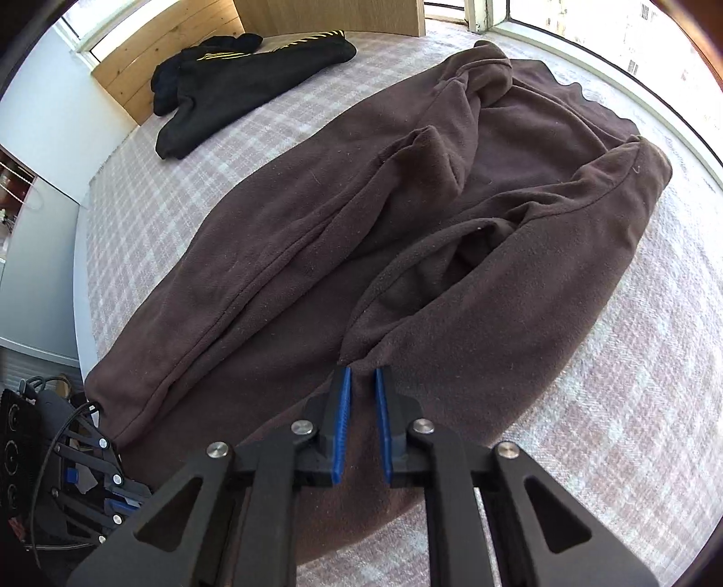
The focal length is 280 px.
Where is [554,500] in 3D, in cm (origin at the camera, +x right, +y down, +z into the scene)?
(5.2, 5.4, 4.6)

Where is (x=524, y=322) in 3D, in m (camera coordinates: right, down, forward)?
(0.074, 0.010, 0.111)

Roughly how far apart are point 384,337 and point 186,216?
23.8cm

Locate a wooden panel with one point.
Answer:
(190, 35)

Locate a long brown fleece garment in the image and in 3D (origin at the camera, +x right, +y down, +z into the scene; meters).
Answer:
(316,216), at (-0.027, -0.048, 0.154)

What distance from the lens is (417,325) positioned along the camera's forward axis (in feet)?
0.409

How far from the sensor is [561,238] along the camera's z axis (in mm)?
116

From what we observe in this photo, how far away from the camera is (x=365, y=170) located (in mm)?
155

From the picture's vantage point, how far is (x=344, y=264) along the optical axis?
16.1cm

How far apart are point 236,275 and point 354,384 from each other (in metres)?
0.098

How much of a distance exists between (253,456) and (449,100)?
23.4 centimetres

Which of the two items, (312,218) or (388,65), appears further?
(388,65)

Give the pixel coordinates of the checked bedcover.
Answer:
(623, 406)

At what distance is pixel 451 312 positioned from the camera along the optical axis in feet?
0.395

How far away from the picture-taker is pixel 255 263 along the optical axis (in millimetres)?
155

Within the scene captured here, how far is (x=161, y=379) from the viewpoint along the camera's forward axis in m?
0.154

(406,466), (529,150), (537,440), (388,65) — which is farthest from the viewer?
(388,65)

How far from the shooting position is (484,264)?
12.4cm

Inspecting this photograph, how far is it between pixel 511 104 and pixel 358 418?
258mm

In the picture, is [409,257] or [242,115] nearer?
[409,257]
